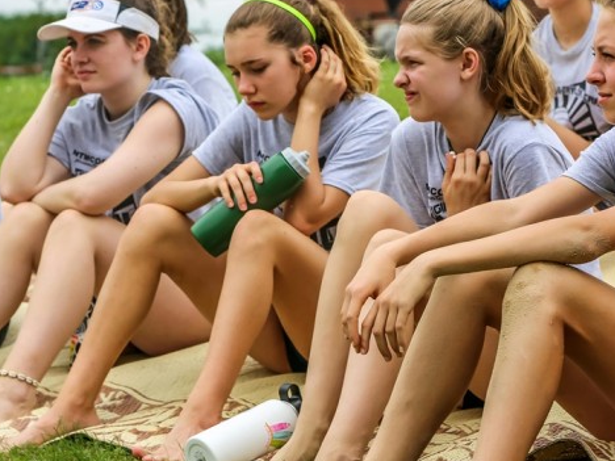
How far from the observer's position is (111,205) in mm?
9097

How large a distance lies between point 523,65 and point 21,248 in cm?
262

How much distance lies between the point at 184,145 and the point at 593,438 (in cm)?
311

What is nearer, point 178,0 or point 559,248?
point 559,248

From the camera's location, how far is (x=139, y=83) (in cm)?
984

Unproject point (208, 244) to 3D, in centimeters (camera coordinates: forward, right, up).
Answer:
(803, -28, -4)

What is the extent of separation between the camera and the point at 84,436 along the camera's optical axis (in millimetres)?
8218

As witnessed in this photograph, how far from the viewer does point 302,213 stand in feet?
26.3

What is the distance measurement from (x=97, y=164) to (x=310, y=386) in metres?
2.99

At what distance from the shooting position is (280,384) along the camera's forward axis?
28.9 feet

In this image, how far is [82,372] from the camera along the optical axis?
8316 millimetres

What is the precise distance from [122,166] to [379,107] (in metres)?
1.06

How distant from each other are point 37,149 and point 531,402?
4552 mm

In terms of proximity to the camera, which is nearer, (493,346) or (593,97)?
(493,346)

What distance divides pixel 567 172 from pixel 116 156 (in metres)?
2.86

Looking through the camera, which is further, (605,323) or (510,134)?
(510,134)

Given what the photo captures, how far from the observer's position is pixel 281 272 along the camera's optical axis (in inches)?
306

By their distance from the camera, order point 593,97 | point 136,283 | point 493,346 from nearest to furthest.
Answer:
point 493,346 → point 136,283 → point 593,97

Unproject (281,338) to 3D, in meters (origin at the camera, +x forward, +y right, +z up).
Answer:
(8.84, -0.08, -0.34)

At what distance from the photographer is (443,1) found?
23.8 feet

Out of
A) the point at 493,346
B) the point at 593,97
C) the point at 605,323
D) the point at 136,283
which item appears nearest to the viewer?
the point at 605,323

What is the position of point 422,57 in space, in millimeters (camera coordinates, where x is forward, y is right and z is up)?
(7162, 293, 441)

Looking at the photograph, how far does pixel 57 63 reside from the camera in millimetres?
9880
